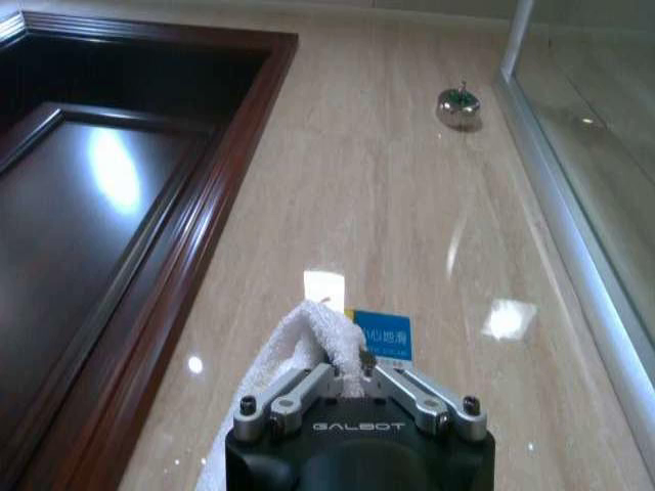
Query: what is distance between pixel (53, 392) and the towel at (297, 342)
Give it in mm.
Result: That's roughly 470 mm.
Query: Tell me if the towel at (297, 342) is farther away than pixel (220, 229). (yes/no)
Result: no
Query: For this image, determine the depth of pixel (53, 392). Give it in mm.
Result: Roughly 478 mm.
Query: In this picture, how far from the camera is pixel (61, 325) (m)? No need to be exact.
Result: Estimated at 0.54 m.
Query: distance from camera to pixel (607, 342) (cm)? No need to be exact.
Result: Maybe 40 cm.
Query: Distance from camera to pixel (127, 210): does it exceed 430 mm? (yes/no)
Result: yes
